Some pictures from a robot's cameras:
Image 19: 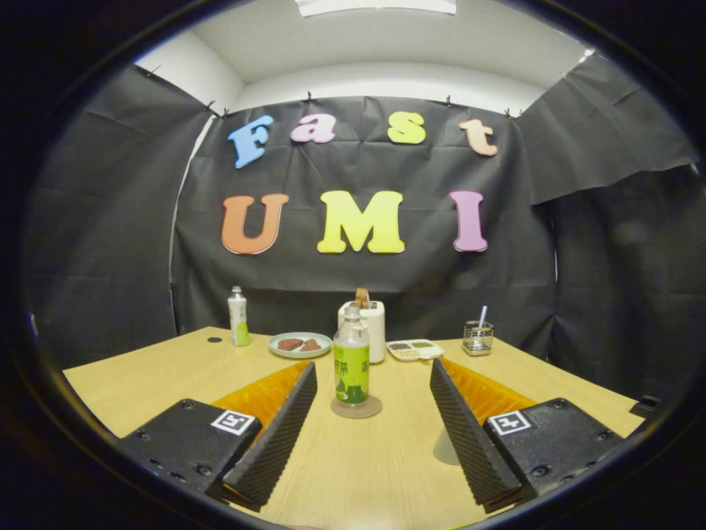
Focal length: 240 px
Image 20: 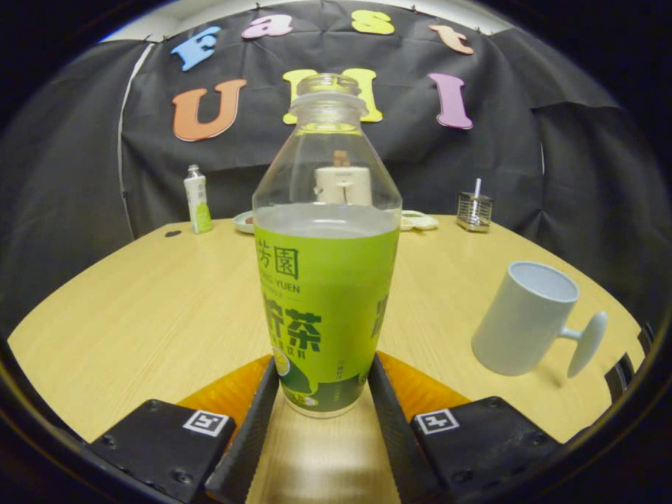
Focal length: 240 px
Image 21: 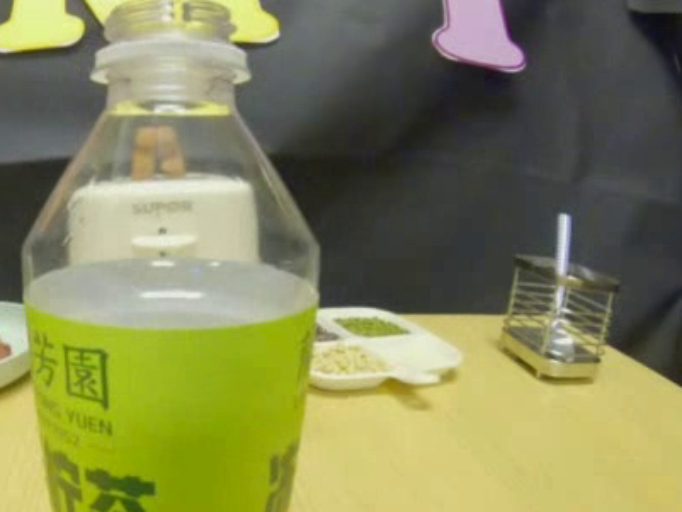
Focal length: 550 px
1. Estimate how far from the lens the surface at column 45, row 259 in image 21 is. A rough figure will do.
Approx. 0.09 m.
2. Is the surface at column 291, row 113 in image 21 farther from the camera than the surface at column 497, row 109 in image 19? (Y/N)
N.
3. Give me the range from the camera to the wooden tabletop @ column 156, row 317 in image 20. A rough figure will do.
Approx. 0.22 m.
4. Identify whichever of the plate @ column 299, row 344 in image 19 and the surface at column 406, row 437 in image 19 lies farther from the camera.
The plate @ column 299, row 344 in image 19.
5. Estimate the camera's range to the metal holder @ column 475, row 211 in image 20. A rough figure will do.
Approx. 0.54 m.
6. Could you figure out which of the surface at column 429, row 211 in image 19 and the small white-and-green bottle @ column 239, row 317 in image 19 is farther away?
The surface at column 429, row 211 in image 19.
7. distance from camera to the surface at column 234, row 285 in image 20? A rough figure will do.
Approx. 0.31 m.
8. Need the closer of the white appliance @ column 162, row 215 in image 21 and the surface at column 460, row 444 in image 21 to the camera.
The white appliance @ column 162, row 215 in image 21.
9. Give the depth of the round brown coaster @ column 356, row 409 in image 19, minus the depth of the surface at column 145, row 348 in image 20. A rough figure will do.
0.17 m.
